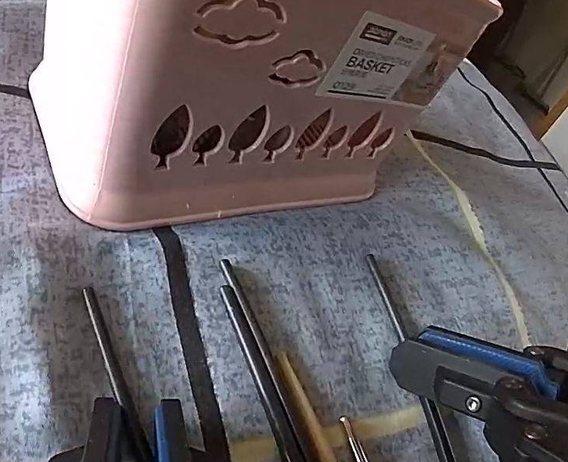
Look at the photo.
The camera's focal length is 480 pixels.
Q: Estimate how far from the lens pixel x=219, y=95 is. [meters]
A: 0.14 m
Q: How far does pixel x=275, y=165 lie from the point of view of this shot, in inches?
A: 7 in
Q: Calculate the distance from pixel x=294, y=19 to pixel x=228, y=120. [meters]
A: 0.04 m
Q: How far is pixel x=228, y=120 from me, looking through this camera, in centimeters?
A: 15 cm
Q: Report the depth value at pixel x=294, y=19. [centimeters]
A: 12 cm
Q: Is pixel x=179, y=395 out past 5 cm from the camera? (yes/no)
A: yes
